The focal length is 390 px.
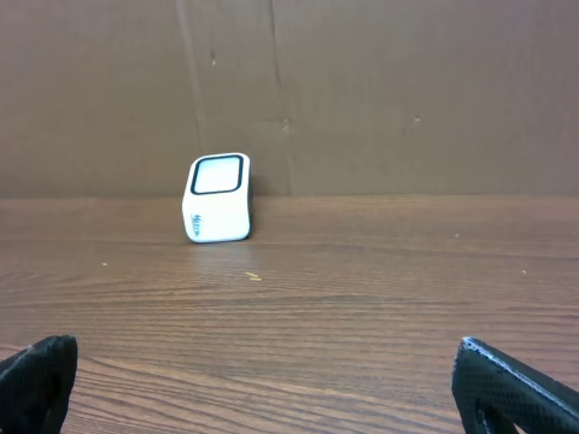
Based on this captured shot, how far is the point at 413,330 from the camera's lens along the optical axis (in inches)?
13.94

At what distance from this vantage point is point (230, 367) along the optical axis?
332mm

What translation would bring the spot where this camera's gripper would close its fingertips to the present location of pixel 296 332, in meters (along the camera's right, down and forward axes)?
(0.013, 0.072, 0.269)

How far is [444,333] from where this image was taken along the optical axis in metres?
0.348

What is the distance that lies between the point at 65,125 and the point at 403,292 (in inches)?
26.55

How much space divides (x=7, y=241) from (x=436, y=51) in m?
0.702

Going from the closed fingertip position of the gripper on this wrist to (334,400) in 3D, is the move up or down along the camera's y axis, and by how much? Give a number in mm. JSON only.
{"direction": "down", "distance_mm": 103}

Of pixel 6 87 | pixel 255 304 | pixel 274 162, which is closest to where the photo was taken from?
pixel 255 304

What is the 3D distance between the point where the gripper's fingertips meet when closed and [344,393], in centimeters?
23.4

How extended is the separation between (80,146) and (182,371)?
574mm

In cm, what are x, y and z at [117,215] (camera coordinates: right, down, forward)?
(-29.8, -0.3, 65.8)

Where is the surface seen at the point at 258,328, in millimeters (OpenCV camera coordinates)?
(-30, 107, 373)

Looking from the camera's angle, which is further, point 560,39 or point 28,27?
point 28,27

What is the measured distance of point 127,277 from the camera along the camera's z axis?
47.4 cm

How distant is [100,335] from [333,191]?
0.403 m

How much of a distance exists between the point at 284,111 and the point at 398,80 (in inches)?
6.70

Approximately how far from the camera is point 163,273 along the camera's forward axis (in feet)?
1.560

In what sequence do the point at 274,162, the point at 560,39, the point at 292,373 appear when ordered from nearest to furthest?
the point at 292,373 → the point at 560,39 → the point at 274,162

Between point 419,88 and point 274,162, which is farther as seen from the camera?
point 274,162

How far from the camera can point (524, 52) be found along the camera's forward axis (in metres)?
0.504

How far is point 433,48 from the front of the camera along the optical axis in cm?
52.3

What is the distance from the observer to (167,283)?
45.3cm

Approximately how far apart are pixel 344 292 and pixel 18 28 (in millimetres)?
715

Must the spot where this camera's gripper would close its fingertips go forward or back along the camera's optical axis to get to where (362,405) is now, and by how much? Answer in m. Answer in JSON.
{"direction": "forward", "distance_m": 0.195}

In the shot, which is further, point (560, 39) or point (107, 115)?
point (107, 115)

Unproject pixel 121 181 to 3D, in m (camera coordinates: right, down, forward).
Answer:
(-0.327, -0.069, 0.738)

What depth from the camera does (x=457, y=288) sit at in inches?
15.79
